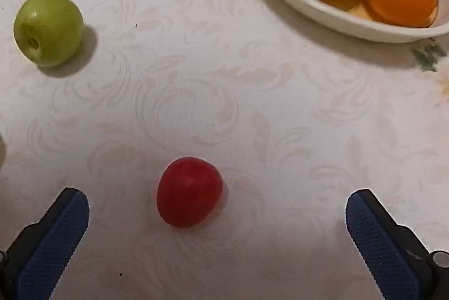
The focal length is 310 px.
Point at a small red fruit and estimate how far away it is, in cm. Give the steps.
Location: (189, 198)
Edges: (160, 177), (215, 208)
Span in pixels = √((215 − 160)² + (208 − 177)²) = 63 px
True span ≈ 3.0 cm
Depth = focal length × true span ÷ span in pixels = 310 × 3.0 ÷ 63 = 14.8 cm
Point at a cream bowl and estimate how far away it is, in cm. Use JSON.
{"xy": [339, 14], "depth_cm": 16.5}
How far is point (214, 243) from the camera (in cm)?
14.5
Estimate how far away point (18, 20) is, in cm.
17.1
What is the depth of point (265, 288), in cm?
13.2
